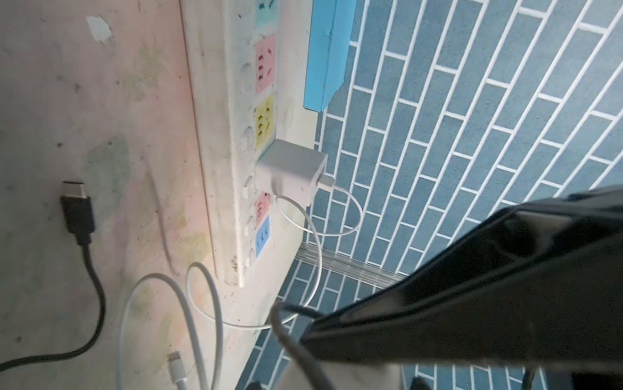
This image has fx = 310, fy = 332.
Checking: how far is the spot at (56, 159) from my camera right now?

0.135 m.

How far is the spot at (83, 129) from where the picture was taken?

0.143 m.

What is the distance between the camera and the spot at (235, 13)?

0.189 m.

